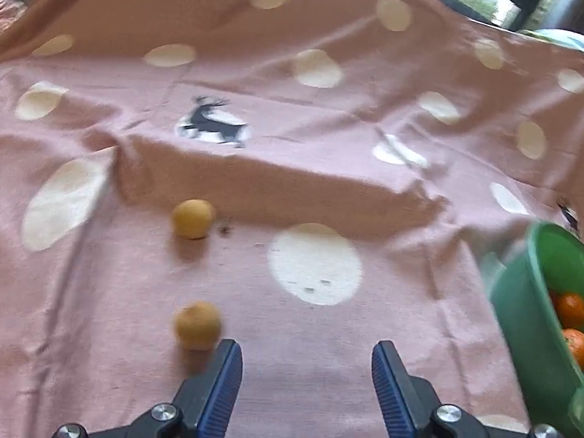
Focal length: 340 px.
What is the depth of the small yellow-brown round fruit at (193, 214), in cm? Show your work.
Actual size ≈ 2.6 cm
Edges: (193, 199), (193, 239)
Apparent size = 239 − 199 = 40 px
Distance = focal length × actual size ÷ apparent size = 340 × 2.6 ÷ 40 = 22.1 cm
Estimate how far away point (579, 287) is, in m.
0.279
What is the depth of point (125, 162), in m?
0.200
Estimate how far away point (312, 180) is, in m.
0.248
